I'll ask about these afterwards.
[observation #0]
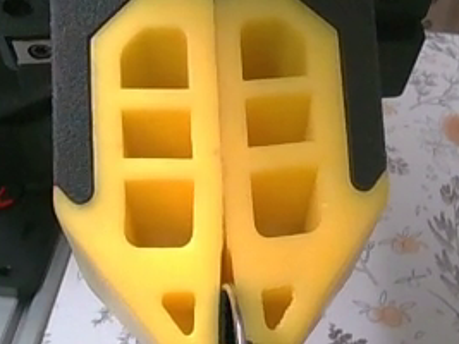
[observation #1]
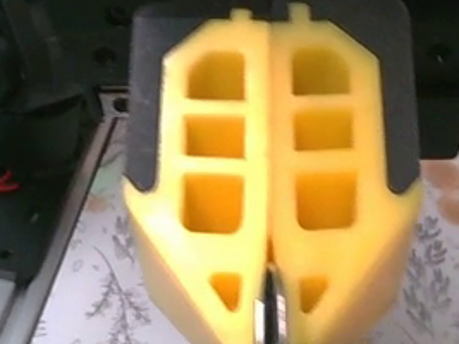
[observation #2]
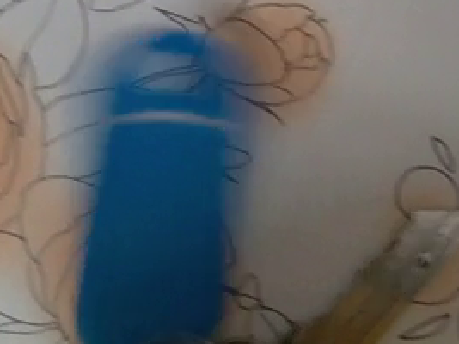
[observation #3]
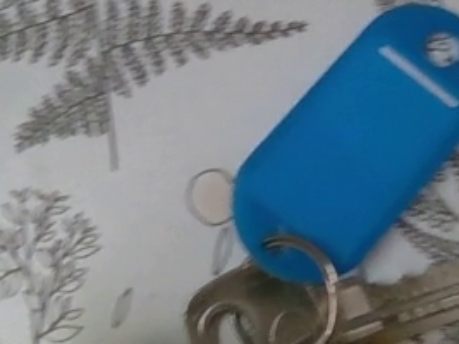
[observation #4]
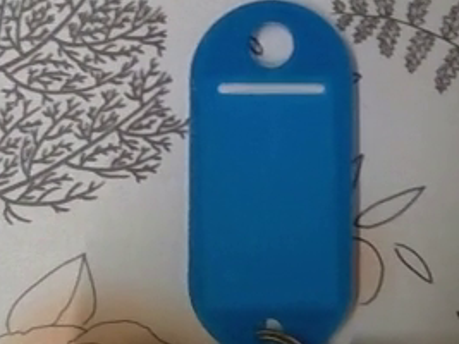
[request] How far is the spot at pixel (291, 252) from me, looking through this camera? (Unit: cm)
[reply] 9.3
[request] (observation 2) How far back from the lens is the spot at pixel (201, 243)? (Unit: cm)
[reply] 10.1
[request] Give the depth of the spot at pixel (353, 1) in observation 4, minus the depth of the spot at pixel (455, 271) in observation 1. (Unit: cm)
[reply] -40.1
